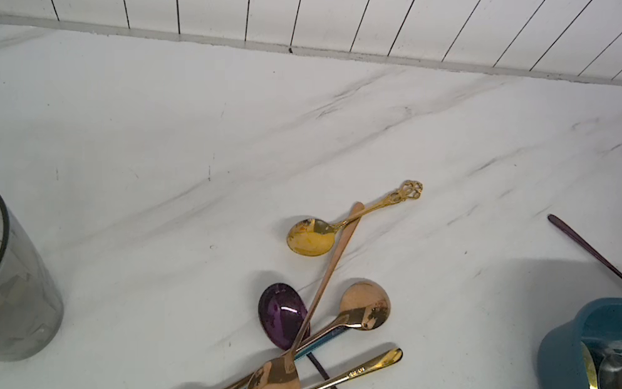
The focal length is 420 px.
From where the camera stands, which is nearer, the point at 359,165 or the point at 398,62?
the point at 359,165

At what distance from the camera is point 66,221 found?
34.0 centimetres

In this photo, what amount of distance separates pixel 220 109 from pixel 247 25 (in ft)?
0.338

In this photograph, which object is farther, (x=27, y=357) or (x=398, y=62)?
(x=398, y=62)

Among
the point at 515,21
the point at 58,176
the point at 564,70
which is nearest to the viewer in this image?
the point at 58,176

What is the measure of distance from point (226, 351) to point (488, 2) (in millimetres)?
435

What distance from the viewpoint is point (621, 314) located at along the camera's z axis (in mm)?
374

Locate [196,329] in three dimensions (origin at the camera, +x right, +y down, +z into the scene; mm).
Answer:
(-90, 99, 331)

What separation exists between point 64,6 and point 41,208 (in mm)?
212

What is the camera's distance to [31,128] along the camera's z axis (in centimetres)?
36.7

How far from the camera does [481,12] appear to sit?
1.593ft

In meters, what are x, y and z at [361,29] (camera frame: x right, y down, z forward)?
(0.058, -0.179, 0.484)

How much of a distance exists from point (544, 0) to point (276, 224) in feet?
1.258

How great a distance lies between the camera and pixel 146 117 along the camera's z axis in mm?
399

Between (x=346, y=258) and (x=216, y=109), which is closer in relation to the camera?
(x=346, y=258)

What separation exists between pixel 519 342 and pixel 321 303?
18.1cm

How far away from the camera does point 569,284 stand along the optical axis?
0.433 m

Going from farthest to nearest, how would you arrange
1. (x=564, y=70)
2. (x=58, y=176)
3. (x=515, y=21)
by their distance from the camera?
1. (x=564, y=70)
2. (x=515, y=21)
3. (x=58, y=176)

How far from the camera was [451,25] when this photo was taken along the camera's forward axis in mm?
497

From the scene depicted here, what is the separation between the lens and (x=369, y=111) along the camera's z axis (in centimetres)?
46.8

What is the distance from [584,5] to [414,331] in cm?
40.4

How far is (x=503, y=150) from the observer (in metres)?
0.492

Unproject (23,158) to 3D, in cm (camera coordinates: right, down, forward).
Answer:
(-25.2, -2.9, 35.3)
